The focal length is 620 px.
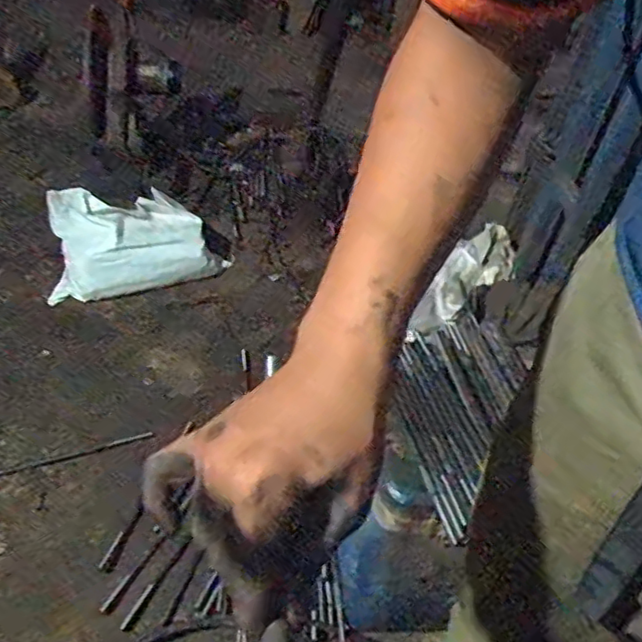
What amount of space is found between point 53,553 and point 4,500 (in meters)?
0.13

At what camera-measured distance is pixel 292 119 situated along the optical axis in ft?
5.54

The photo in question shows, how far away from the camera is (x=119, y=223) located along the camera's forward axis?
5.139ft

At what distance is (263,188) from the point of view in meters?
2.00

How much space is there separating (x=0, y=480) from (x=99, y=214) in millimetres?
703

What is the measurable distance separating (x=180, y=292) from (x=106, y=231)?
236 millimetres

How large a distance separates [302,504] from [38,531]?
1025mm

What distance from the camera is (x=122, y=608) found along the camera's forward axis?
101.0cm

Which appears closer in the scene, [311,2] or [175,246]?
[311,2]

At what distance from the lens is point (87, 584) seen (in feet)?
3.63

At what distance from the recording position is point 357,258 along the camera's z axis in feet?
1.03

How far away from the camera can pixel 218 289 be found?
1667 mm

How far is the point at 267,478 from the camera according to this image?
24.3 centimetres

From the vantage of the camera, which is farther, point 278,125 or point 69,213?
point 278,125

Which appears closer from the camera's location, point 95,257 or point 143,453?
point 143,453

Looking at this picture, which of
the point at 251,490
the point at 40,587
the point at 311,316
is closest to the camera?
the point at 251,490

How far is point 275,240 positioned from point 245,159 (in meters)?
0.33

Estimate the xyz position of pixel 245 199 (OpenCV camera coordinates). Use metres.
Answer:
(-0.232, -0.374, 1.892)

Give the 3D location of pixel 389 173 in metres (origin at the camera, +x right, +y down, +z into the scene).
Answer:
(0.036, -0.078, 0.326)

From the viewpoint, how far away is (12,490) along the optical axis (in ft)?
3.62

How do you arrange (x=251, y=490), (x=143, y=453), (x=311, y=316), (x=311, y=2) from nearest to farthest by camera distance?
(x=251, y=490)
(x=311, y=316)
(x=311, y=2)
(x=143, y=453)

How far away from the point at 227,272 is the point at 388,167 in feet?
4.64

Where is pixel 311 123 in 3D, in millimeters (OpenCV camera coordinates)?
(-27, -552, 1718)
